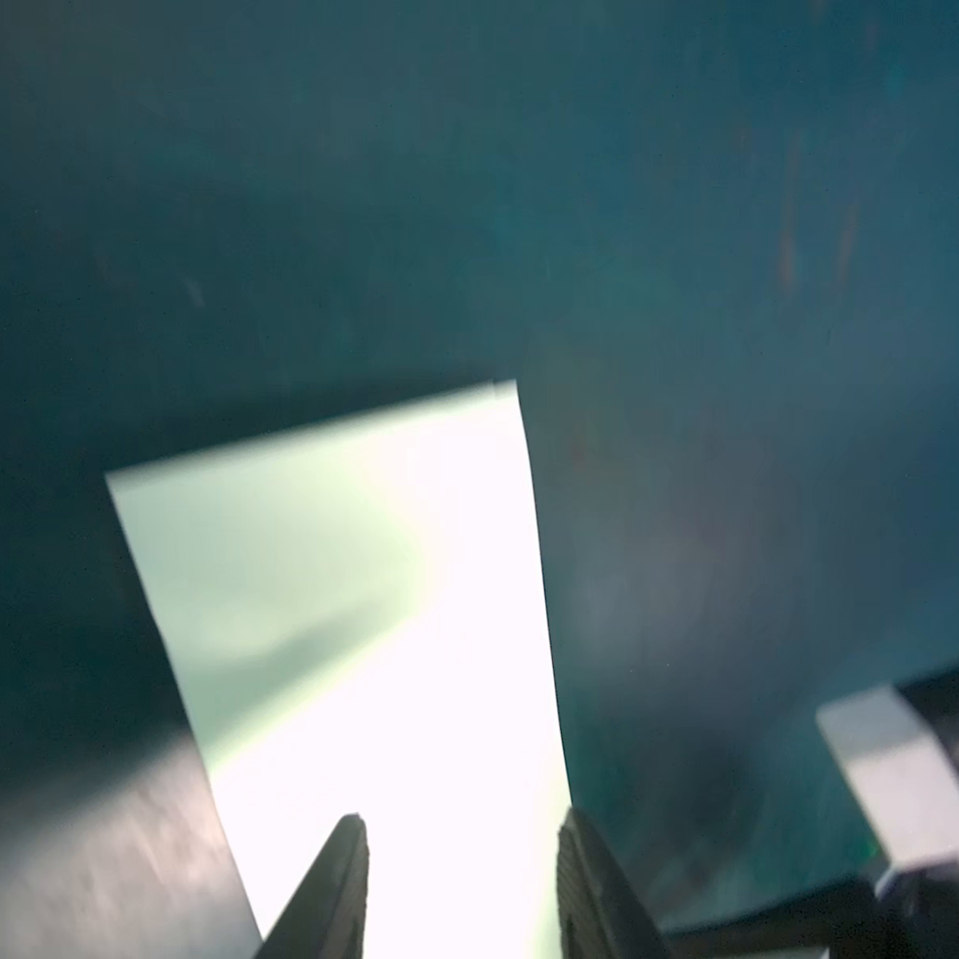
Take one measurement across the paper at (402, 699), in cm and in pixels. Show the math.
True span ≈ 10.0 cm
Opposite edges: (200, 746), (550, 665)
Span in the image = sqrt((550 - 200)^2 + (746 - 665)^2) = 359 px
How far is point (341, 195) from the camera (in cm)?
12.5
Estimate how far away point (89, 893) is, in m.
0.111
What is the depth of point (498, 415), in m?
0.153
